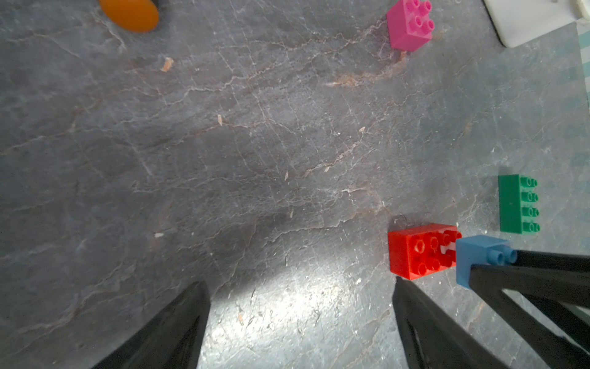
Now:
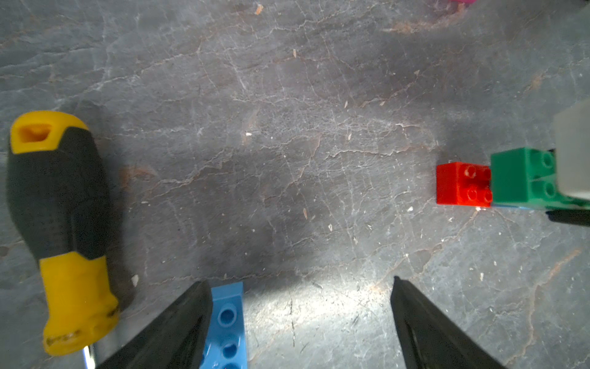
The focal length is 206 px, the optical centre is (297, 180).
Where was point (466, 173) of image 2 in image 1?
moved
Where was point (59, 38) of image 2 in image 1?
out of view
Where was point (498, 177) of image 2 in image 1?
moved
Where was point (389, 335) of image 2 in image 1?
out of view
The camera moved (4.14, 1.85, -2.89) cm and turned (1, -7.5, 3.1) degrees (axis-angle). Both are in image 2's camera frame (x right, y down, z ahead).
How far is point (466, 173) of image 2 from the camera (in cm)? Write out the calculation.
Match in image 1: it moved, so can't triangulate
Depth by eye ≈ 18.9 cm
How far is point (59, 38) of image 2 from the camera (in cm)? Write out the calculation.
Match in image 1: out of view, so can't triangulate
Depth by eye ≈ 14.1 cm
